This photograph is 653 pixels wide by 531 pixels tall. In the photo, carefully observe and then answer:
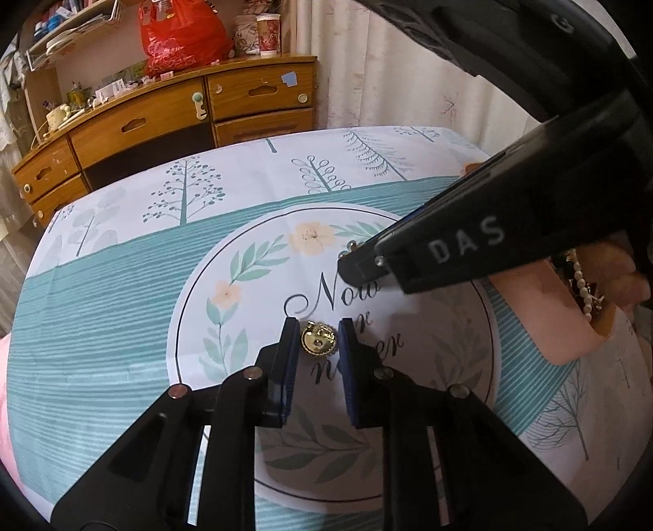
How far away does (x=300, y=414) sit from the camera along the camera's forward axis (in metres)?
0.111

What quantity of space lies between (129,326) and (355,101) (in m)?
0.842

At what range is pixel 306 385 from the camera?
120 mm

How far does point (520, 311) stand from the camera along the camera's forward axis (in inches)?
5.67

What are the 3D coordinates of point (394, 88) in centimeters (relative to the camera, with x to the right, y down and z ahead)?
(19.5, -44.9, 52.5)

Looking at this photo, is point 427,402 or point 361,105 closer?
point 427,402

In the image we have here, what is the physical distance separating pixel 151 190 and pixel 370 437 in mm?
315

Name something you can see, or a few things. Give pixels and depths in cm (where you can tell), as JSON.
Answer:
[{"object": "pearl string", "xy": [582, 286]}, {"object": "round gold brooch", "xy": [318, 340], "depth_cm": 13.2}, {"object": "peach basket", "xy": [571, 327]}, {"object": "wooden dresser", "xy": [163, 135], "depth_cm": 66.1}]

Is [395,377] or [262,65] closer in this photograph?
[395,377]

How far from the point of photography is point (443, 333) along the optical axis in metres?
0.143

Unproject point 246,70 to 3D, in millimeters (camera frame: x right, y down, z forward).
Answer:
(-238, -609, 609)

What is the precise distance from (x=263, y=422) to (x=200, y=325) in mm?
97

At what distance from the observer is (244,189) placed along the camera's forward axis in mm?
236

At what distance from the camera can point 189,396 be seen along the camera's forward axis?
64 millimetres

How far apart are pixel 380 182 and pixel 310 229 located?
104 millimetres

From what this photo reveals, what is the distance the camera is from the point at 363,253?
0.461 feet

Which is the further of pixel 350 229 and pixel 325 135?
pixel 325 135

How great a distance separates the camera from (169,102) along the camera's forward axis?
57.9 centimetres
